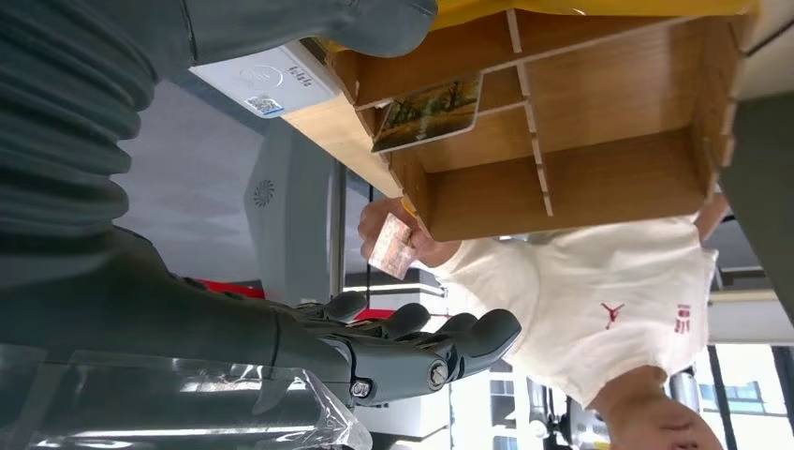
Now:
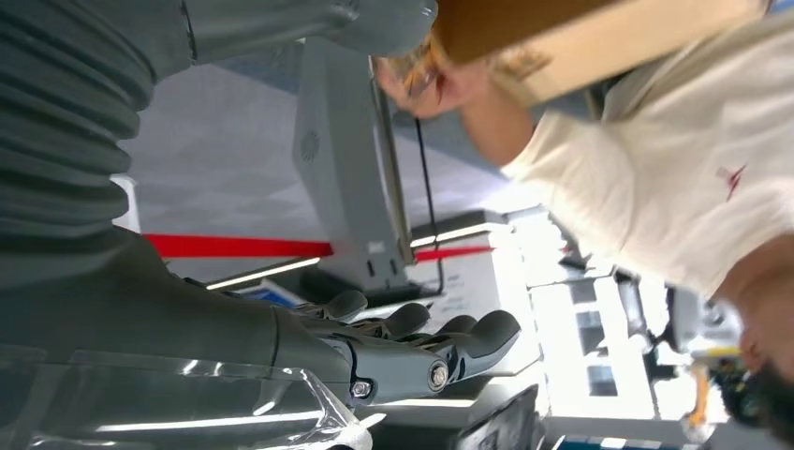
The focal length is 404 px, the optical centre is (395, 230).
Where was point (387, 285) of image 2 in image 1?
hidden
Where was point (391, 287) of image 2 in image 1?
hidden
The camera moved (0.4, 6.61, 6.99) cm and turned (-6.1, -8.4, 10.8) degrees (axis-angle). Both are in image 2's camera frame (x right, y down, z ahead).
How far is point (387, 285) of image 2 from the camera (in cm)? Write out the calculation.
Same point in image 1: hidden, so can't triangulate
Estimated depth ≈ 112.9 cm
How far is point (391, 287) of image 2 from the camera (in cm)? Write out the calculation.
Same point in image 1: hidden, so can't triangulate
Estimated depth ≈ 113.3 cm
